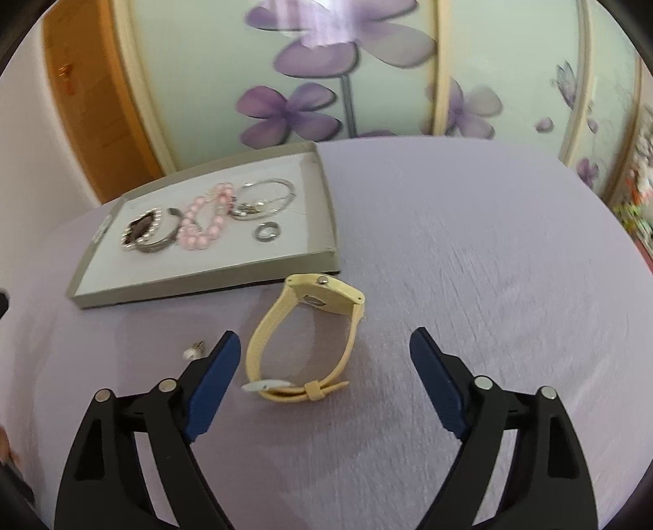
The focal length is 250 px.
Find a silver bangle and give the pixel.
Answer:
(267, 197)

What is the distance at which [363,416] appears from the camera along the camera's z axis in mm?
120

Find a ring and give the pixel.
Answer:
[267,232]

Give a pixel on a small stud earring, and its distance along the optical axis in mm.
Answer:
(193,349), 145 mm

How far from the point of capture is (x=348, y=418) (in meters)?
0.12

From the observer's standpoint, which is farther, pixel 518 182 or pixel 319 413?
pixel 518 182

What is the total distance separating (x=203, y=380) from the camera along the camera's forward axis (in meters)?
0.07

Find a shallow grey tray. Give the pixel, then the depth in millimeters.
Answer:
(195,283), 170 millimeters

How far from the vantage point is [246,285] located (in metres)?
0.18

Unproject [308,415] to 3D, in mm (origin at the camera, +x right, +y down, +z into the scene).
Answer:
(-10, 84, 123)

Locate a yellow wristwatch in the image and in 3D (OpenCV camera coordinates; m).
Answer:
(304,335), at (-0.014, 0.044, 0.156)

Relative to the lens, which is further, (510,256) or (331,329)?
(510,256)

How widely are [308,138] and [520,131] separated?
82.6 centimetres

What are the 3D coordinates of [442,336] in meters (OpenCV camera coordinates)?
(0.074, 0.046, 0.144)

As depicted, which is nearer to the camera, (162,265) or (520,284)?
(520,284)

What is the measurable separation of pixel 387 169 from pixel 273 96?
468 millimetres

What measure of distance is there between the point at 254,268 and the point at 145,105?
2.254 ft

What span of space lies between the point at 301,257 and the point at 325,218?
0.07m

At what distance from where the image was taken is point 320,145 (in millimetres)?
341

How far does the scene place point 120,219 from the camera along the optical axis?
0.27 meters

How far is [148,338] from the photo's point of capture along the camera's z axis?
6.25 inches

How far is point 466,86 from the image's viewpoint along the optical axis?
21.70 inches

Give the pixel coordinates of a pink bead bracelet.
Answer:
(203, 222)
